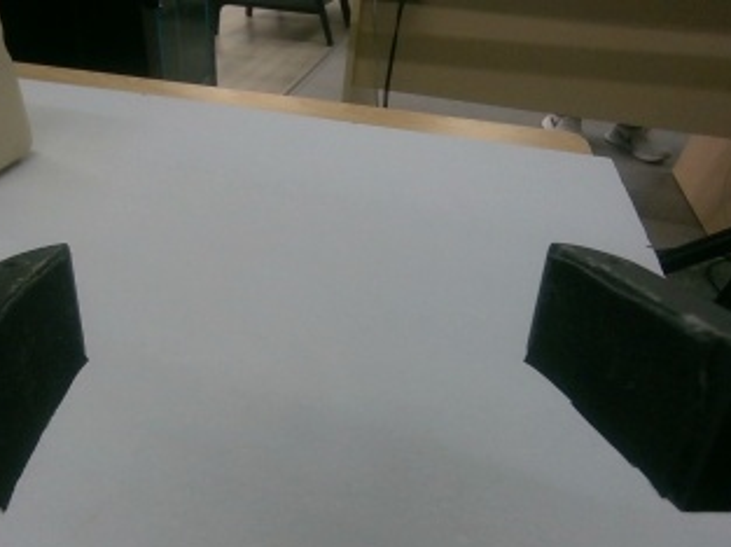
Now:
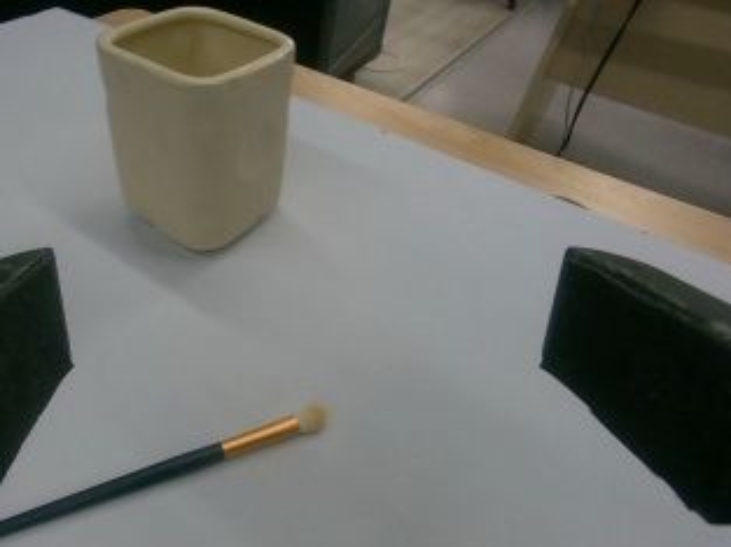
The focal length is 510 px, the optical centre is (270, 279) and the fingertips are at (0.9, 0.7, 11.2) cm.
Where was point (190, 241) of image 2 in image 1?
out of view
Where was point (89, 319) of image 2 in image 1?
out of view
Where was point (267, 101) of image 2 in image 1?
out of view
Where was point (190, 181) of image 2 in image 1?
out of view
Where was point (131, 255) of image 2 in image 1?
out of view
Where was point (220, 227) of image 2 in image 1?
out of view
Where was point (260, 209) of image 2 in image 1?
[10, 148]
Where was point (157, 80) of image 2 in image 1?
out of view
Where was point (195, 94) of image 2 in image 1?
out of view
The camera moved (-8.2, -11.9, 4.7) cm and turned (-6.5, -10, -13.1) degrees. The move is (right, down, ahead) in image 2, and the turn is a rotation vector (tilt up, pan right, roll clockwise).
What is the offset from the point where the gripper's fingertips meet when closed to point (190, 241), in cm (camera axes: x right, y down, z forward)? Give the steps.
In image 1: out of view, so can't triangulate
Depth ≈ 29.3 cm
Right of the camera = (x - centre x) × depth / focal length = (190 - 270) × 29.3 / 510 = -4.6 cm
Down from the camera = (y - centre y) × depth / focal length = (241 - 279) × 29.3 / 510 = -2.2 cm
Offset = (right, down, depth) - fingertips = (-4.6, -2.2, 29.3) - (0.9, 0.7, 11.2) = (-5.5, -2.9, 18.1) cm
Between the fingers? no
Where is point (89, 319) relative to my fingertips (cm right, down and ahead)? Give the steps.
In image 1: out of view, so can't triangulate
Depth ≈ 26.5 cm
Right of the camera = (x - centre x) × depth / focal length = (89 - 270) × 26.5 / 510 = -9.4 cm
Down from the camera = (y - centre y) × depth / focal length = (319 - 279) × 26.5 / 510 = 2.1 cm
Offset = (right, down, depth) - fingertips = (-9.4, 2.1, 26.5) - (0.9, 0.7, 11.2) = (-10.3, 1.4, 15.3) cm
Between the fingers? no
